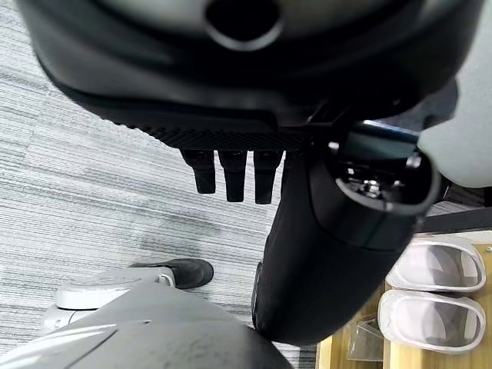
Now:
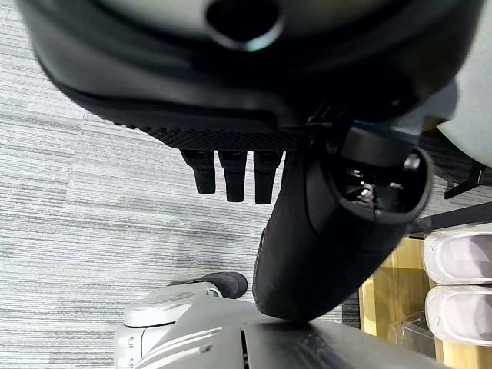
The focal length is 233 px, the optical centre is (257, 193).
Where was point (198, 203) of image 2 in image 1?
[171, 185]
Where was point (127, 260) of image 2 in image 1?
[86, 237]
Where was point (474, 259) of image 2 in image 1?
[429, 267]
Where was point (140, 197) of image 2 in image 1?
[107, 171]
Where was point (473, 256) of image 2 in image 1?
[429, 264]
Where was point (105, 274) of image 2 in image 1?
[60, 249]
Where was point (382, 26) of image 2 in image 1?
on the gripper
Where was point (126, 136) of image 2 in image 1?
hidden
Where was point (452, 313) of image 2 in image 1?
[402, 316]
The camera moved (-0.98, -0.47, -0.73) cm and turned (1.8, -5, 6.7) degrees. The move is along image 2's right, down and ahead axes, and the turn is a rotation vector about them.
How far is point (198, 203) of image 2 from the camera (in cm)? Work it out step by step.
In image 1: (171, 185)
Lens distortion: small
Corrected for the turn = (171, 185) rotated by (-1.8, 5, -6.7) degrees = (193, 201)
Shift in x = 193 - 198 = -5 px, too small to triangulate
Depth ≈ 55.1 cm
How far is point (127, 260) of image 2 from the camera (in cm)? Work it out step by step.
In image 1: (86, 237)
Lens distortion: small
Corrected for the turn = (86, 237) rotated by (-1.8, 5, -6.7) degrees = (121, 260)
Shift in x = 121 - 127 = -6 px, too small to triangulate
Depth ≈ 50.4 cm
